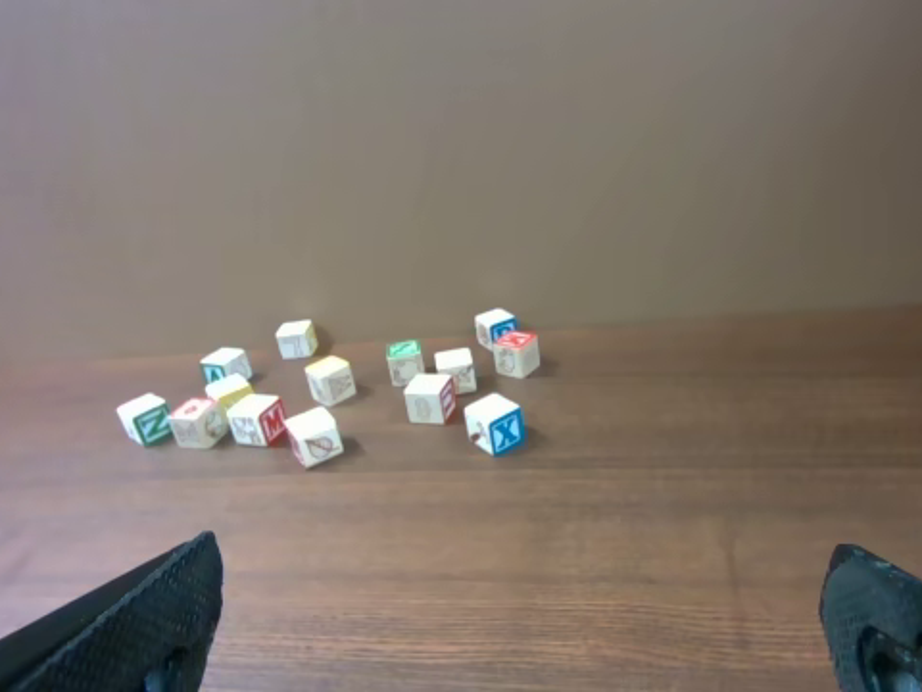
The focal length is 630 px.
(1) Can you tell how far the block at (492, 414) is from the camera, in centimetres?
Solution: 44.8 cm.
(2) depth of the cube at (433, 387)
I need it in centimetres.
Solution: 49.7 cm.
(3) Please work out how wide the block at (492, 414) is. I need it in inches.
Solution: 1.7 in.
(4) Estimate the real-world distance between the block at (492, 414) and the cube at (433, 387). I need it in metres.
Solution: 0.072 m.
